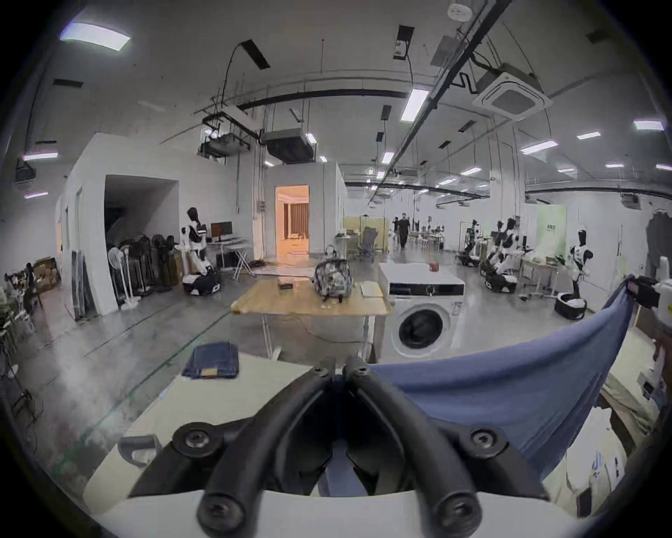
Prompt: is the point at [291, 167] closer than 12 ft to the camera
Response: no

Prompt: Are the camera and the point at [256, 159] separated by more than 40 ft?
Response: no

Prompt: Of the point at [462, 124] and the wooden table, which lies nearer to the camera?
Response: wooden table

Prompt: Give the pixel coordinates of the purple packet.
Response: not in this picture

Prompt: At which pixel can you see the backpack, and how far away, in feet?
Response: [332, 279], 4.2 ft

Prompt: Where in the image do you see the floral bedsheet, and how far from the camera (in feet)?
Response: not found

Prompt: Determine whether the point at [165, 331] or the washing machine is closer to the camera.
Response: washing machine

